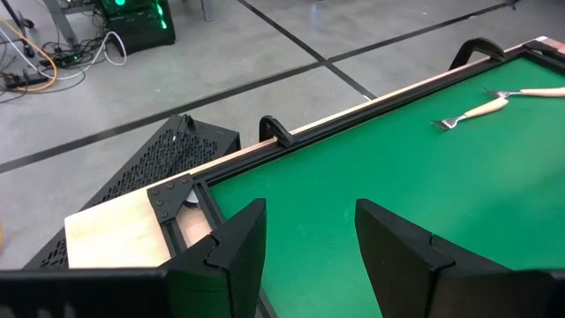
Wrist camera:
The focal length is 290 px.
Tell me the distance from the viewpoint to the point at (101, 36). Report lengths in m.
2.43

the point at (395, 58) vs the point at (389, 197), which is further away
point at (395, 58)

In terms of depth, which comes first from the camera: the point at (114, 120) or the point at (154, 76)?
point at (114, 120)

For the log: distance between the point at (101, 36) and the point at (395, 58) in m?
2.50

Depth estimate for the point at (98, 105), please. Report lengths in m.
1.89

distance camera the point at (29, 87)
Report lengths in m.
2.00

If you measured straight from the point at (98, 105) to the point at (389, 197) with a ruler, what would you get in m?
2.07

